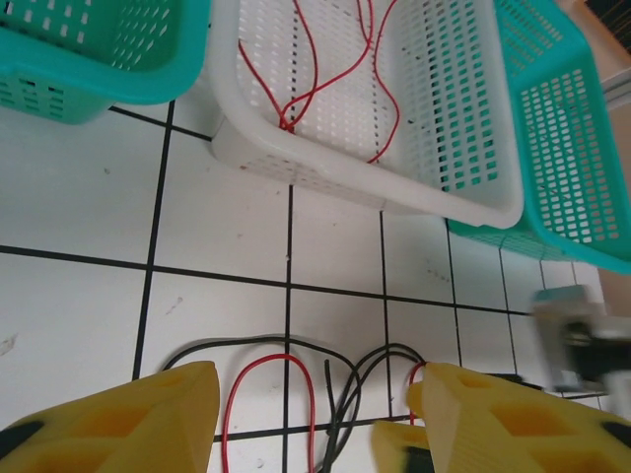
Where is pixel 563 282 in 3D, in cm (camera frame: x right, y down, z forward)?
(35.9, 6.3, 55.6)

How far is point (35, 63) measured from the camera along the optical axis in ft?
0.440

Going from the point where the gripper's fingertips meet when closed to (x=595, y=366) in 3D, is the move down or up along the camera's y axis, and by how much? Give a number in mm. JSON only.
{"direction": "down", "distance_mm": 18}

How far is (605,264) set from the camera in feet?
1.277

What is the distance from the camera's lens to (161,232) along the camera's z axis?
24.8cm

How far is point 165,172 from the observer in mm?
258

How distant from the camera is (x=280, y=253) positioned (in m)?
0.295

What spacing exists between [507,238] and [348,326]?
19.5cm

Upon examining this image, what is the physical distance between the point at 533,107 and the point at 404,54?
0.275 metres

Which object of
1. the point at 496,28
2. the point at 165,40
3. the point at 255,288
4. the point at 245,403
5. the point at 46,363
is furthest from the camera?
the point at 496,28

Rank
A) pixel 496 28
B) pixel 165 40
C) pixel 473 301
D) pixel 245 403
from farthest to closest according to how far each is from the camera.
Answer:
pixel 473 301 → pixel 496 28 → pixel 245 403 → pixel 165 40

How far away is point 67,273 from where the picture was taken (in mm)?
213

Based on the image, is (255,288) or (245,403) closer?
(245,403)

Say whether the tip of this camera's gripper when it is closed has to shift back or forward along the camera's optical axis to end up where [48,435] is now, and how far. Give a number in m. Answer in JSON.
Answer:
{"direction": "back", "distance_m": 0.033}

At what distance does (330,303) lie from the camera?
12.22 inches

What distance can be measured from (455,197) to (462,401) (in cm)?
20.7

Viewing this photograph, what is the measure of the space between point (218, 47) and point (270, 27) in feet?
0.623

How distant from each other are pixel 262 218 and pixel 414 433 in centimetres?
17.4

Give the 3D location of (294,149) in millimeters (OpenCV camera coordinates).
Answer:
(-9, -44, 191)

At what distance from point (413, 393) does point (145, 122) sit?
255 mm

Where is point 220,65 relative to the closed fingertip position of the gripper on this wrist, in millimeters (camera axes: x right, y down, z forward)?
(-44, -113, 82)

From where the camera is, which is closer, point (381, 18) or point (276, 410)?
point (276, 410)

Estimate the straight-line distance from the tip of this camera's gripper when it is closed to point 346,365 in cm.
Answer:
22.2

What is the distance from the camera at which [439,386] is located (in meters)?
0.083

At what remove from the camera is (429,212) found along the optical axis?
25.2cm

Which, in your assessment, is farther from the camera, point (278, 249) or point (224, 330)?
point (278, 249)

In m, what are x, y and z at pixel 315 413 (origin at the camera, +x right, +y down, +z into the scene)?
(0.001, 0.125, 0.279)
